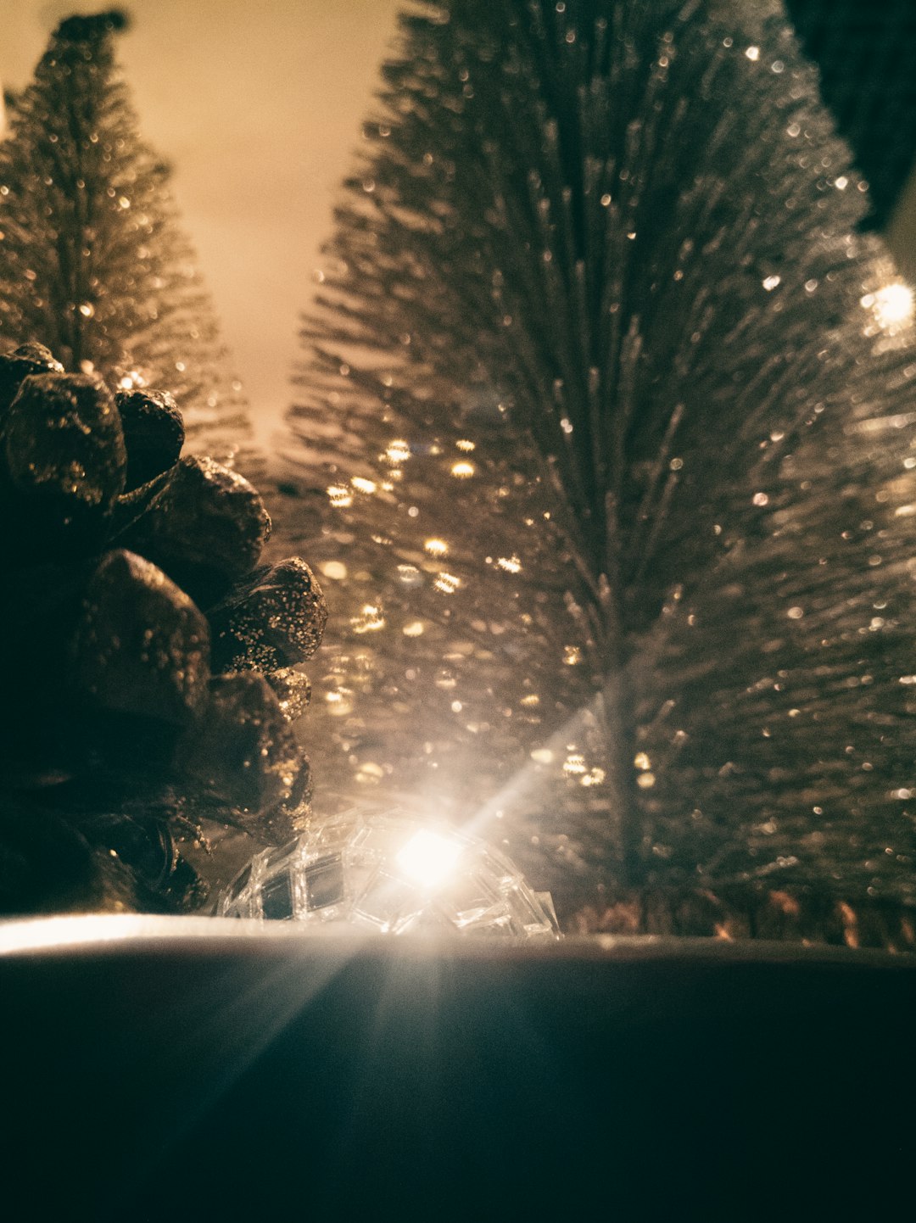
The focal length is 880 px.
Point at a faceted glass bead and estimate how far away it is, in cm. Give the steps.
Position in the image: (392, 882)
Opposite edges: (242, 869), (548, 894)
Size in the image = sqrt((548 - 242)^2 + (894 - 869)^2) = 307 px
Physical size ≈ 2.3 cm
Distance from the camera = focal length * physical size / size in the image = 880 * 2.3 / 307 = 6.6 cm
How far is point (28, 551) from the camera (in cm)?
5.2
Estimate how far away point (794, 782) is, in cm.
9.3
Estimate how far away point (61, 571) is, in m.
0.053
